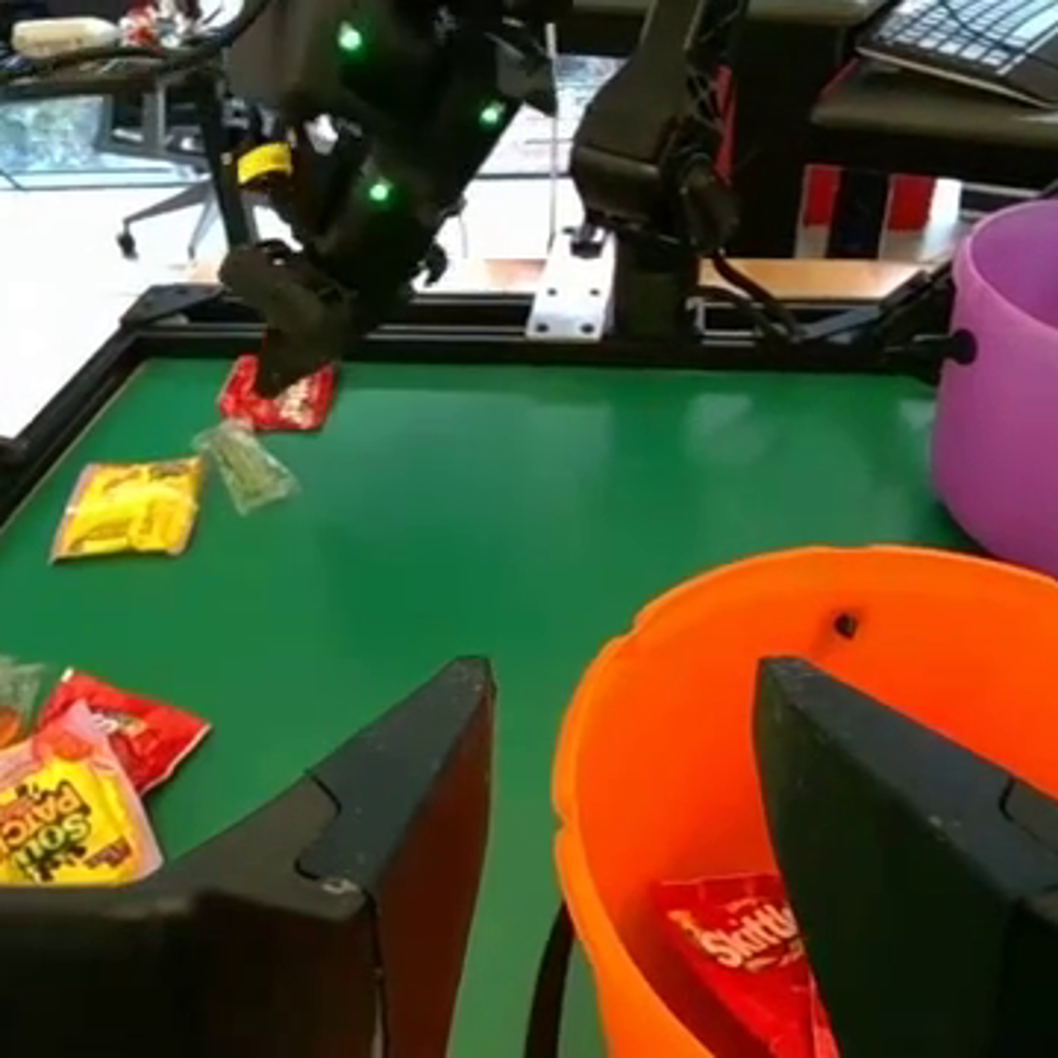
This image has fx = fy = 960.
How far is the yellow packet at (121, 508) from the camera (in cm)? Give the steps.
True size ≈ 7.4 cm
Endpoints: (66, 511), (198, 504)
Apparent size = sqrt((198 - 66)^2 + (511 - 504)^2) = 132 px
Depth = focal length * true size / apparent size = 960 * 7.4 / 132 = 53.8 cm
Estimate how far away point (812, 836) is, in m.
0.09
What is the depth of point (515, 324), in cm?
67.3
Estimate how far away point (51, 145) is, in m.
3.30
